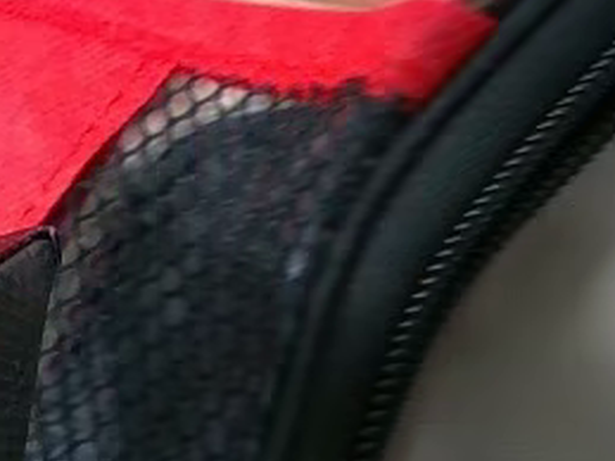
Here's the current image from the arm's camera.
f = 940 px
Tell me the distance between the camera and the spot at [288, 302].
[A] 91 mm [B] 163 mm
[A]
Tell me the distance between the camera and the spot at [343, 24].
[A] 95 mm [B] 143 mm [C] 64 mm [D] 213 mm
[A]
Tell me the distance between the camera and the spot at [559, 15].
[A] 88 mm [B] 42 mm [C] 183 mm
[A]
